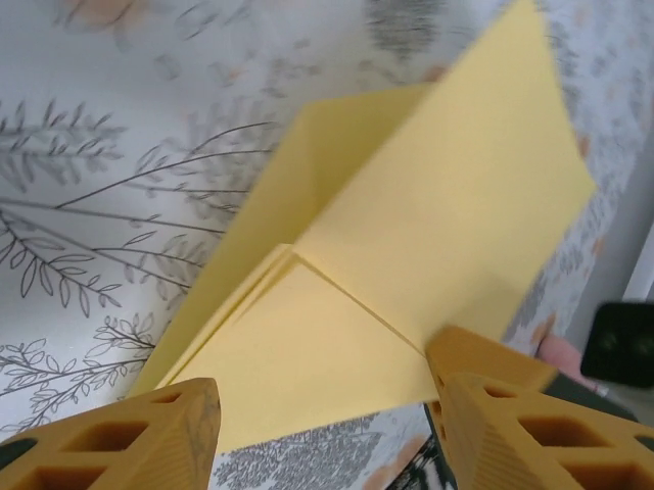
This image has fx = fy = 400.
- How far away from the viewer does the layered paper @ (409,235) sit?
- 134 mm, roughly.
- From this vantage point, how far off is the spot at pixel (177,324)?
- Looks like 128 mm.
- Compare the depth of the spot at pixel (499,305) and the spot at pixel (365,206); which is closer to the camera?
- Closer: the spot at pixel (365,206)
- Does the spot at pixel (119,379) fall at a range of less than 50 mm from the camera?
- no
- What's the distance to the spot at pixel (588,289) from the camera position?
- 586 mm.
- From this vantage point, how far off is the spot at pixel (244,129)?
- About 125 mm from the camera.
